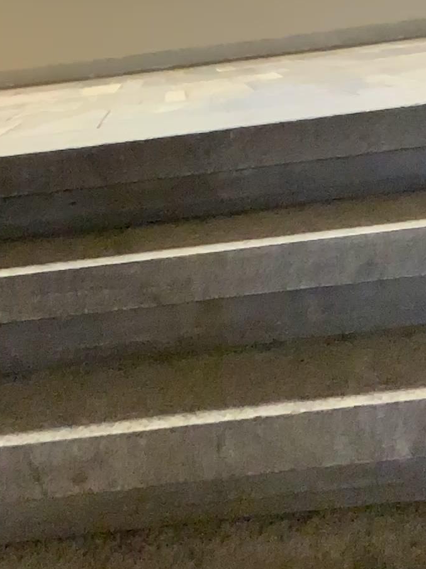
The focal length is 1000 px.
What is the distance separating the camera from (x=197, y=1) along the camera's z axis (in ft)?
15.7

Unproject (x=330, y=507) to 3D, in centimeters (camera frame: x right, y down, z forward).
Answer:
(16, 31, 140)

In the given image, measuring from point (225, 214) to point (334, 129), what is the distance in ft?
0.87

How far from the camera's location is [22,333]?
160 centimetres

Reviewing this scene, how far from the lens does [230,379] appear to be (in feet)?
4.86

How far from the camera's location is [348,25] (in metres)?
4.84

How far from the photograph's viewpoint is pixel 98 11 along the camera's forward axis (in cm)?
478

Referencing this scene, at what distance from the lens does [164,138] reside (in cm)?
186

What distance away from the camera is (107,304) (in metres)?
1.59

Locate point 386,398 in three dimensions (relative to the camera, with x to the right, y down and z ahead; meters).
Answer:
(0.23, 0.15, 1.35)

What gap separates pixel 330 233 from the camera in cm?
159

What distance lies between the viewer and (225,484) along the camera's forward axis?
1.39 metres

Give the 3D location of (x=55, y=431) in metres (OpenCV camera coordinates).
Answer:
(-0.21, 0.20, 1.36)
